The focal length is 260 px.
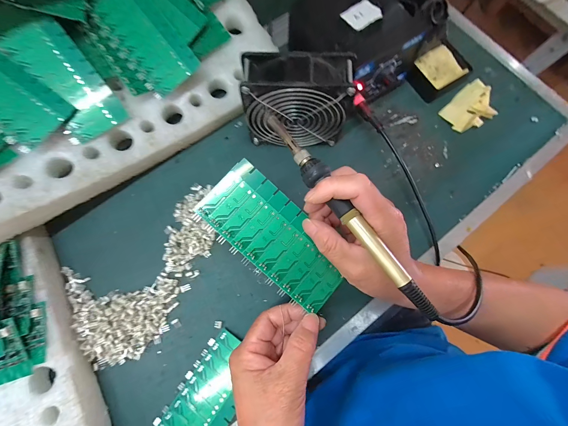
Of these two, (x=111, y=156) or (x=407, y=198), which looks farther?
(x=407, y=198)

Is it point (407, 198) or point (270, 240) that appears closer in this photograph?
point (270, 240)

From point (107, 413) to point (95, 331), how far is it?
0.089 meters

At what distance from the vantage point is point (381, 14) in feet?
1.004

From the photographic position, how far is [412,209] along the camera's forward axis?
0.344 meters

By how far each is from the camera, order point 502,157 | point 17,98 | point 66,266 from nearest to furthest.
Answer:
point 17,98 < point 66,266 < point 502,157

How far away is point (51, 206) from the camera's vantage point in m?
0.281

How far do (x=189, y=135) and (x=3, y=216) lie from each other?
20.6 cm

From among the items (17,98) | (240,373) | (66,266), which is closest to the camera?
(240,373)

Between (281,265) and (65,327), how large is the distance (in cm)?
26.2

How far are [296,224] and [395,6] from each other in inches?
11.69

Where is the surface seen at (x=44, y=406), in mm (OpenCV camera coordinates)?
(-244, 197, 261)

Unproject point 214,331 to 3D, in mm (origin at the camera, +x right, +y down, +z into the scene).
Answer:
(-84, 142, 308)

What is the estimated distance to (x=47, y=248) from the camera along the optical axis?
31.5cm

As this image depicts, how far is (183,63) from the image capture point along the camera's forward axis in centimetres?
30.5

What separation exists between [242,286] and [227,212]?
137 millimetres

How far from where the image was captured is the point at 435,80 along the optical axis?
37.2 centimetres

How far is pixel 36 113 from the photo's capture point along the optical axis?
27.1 cm

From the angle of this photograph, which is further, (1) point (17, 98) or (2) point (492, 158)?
(2) point (492, 158)

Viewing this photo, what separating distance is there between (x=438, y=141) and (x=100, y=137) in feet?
1.444

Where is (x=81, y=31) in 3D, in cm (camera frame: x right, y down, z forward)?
(-22.8, -20.5, 28.9)

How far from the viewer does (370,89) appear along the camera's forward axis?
1.116ft

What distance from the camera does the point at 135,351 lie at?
299 mm
